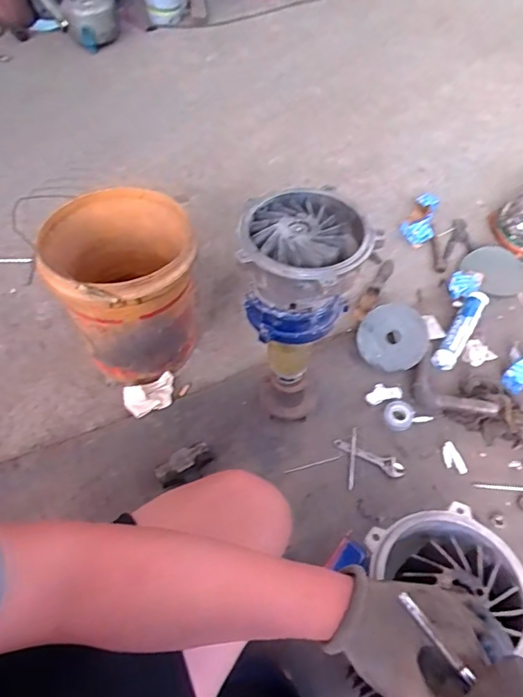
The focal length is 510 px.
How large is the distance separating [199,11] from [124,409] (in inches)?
86.45

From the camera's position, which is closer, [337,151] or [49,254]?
[49,254]

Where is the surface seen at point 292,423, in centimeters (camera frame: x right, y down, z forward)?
(6.7, 16.4, 111.9)

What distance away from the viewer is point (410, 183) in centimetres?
166.4

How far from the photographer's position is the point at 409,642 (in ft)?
1.34

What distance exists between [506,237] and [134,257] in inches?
40.90

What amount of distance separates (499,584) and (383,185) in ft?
4.51

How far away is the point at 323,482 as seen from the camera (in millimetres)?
1043

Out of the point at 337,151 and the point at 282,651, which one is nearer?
the point at 282,651

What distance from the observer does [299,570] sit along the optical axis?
44.3 cm

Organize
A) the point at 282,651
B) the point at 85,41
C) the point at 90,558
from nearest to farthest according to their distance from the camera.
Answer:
the point at 90,558 < the point at 282,651 < the point at 85,41

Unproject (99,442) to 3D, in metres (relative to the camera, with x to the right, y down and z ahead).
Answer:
(-0.354, 0.205, 1.115)

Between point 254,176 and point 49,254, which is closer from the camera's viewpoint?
point 49,254

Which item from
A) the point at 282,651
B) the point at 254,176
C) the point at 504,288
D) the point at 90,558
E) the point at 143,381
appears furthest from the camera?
the point at 254,176

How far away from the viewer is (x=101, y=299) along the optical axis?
93.6cm

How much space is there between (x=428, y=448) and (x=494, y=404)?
172 mm

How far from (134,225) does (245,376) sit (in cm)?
42.2

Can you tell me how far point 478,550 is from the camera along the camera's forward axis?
1.724 feet

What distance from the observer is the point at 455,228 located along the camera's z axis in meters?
1.56

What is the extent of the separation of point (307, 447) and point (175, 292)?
1.401ft

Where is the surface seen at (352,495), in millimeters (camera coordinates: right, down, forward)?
(181, 294, 1022)

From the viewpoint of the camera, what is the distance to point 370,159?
1.78m

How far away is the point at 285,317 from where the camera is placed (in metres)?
0.82
